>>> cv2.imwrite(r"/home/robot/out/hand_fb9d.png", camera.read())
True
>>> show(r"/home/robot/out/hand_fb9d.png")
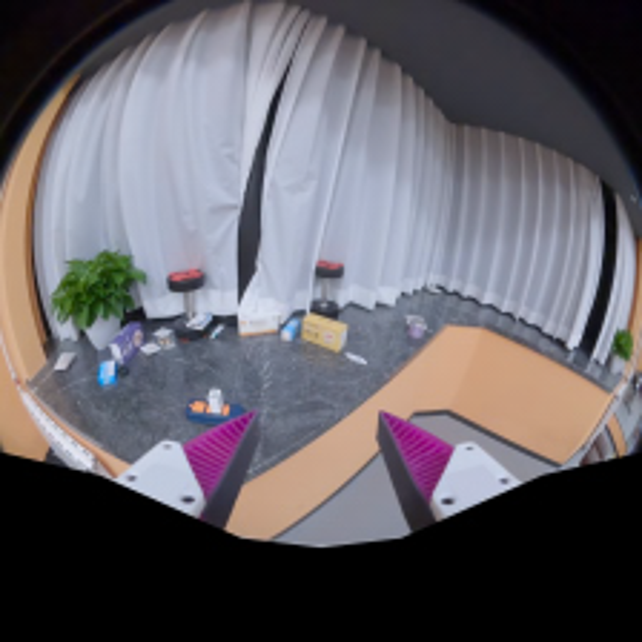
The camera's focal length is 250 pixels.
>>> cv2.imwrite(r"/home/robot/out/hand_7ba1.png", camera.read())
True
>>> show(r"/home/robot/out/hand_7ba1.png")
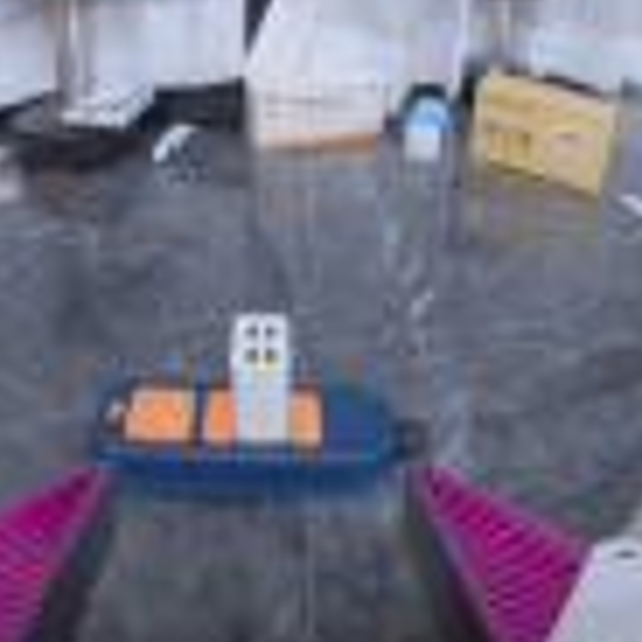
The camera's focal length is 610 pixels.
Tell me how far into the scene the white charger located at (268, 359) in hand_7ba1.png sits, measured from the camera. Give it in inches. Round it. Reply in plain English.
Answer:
Roughly 12 inches from the viewpoint.
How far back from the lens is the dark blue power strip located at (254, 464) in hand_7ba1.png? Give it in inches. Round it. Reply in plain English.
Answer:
Roughly 13 inches from the viewpoint.
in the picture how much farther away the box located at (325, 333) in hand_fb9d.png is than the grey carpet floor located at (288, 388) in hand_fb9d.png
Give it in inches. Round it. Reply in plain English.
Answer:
It's 9 inches farther away.
